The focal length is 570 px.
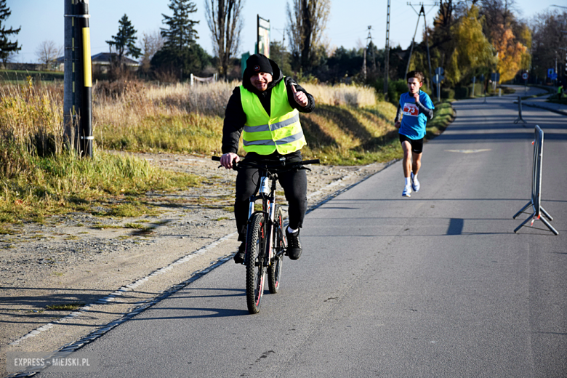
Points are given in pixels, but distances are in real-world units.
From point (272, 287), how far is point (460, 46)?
2600 inches

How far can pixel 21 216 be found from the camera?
7.94m

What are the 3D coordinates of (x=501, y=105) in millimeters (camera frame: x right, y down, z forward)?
(19198, -7315, 50125)

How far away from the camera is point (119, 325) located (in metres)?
4.38

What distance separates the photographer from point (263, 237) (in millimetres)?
4754

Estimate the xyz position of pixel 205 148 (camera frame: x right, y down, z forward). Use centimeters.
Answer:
(-223, -115, 1628)

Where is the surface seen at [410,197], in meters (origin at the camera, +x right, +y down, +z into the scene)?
(2.37, 0.16, 10.66)

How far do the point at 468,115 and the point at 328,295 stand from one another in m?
35.2

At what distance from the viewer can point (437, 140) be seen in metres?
22.5

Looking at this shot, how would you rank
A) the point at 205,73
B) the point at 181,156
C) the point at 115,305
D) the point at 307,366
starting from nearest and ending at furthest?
1. the point at 307,366
2. the point at 115,305
3. the point at 181,156
4. the point at 205,73

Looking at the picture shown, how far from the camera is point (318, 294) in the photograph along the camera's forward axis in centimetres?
520

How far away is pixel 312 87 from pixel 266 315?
78.5 ft

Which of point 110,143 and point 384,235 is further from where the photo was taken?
point 110,143

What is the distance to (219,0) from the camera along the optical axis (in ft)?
148

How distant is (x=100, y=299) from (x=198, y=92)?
55.7 ft

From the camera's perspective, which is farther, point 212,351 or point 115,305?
point 115,305

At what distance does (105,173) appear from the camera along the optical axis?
10.3 m

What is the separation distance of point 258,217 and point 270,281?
2.59ft

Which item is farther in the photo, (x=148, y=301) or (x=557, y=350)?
(x=148, y=301)

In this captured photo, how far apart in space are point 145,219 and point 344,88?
24313 millimetres

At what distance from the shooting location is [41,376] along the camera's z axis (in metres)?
3.53

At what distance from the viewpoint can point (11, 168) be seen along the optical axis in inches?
380

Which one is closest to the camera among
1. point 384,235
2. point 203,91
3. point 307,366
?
point 307,366
